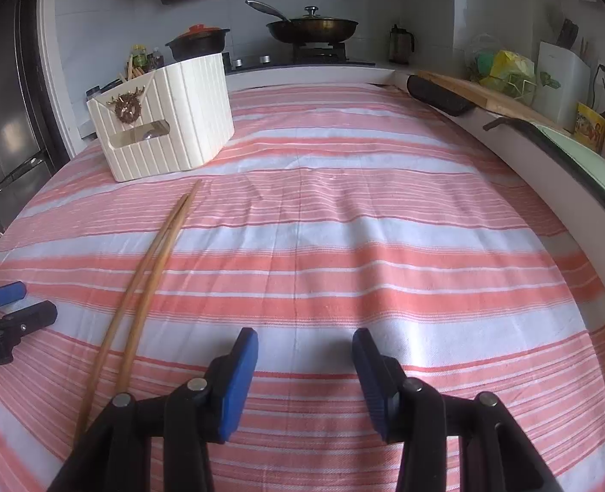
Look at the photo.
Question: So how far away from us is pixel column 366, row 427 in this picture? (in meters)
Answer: 0.088

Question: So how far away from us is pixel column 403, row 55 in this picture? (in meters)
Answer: 0.852

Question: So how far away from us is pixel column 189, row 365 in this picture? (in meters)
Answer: 0.115

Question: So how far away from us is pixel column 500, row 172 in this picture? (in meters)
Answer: 0.243

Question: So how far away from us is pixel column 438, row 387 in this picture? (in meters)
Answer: 0.098

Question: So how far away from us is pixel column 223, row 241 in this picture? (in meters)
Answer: 0.181

